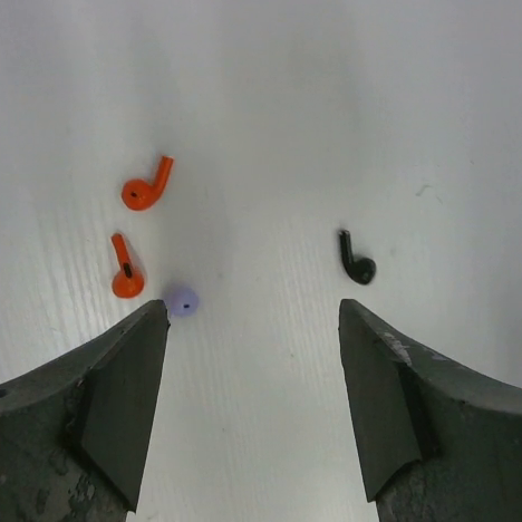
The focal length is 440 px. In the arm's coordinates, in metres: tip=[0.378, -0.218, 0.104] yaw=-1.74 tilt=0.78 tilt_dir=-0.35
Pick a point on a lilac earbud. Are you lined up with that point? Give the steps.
Lilac earbud: pixel (182, 302)
Spot straight below the gripper: (224, 271)
Gap right in the image: about -0.023 m
Gap up in the image: about -0.014 m
Image right, in the arm's axes = (cos(yaw), sin(yaw)) = (cos(-1.74), sin(-1.74)) = (-0.168, -0.986)
Image up, in the arm's axes = (-sin(yaw), cos(yaw)) = (0.986, -0.168)
Move = gap right * image right + gap up * image up = -0.023 * (-0.168, -0.986) + (-0.014) * (0.986, -0.168) = (-0.010, 0.025) m
Target = tip + move = (0.378, -0.218) + (-0.010, 0.025) = (0.368, -0.193) m
Distance to move = sqrt((-0.010)^2 + 0.025^2) = 0.027 m
Lined up (within 0.02 m)? 0.027 >= 0.02, so no
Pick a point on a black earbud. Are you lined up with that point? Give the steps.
Black earbud: pixel (356, 263)
Spot straight below the gripper: (224, 271)
Gap right in the image: about 0.073 m
Gap up in the image: about 0.002 m
Image right, in the arm's axes = (cos(yaw), sin(yaw)) = (cos(-1.74), sin(-1.74)) = (-0.168, -0.986)
Image up, in the arm's axes = (-sin(yaw), cos(yaw)) = (0.986, -0.168)
Move = gap right * image right + gap up * image up = 0.073 * (-0.168, -0.986) + 0.002 * (0.986, -0.168) = (-0.010, -0.072) m
Target = tip + move = (0.378, -0.218) + (-0.010, -0.072) = (0.368, -0.290) m
Distance to move = sqrt((-0.010)^2 + (-0.072)^2) = 0.073 m
Lined up (within 0.02 m)? 0.073 >= 0.02, so no
